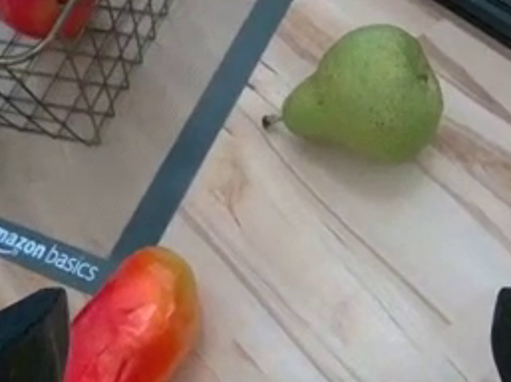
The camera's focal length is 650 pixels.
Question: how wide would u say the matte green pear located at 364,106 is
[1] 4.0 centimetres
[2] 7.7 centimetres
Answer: 2

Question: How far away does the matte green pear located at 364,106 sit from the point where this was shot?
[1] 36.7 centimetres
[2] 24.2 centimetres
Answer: 1

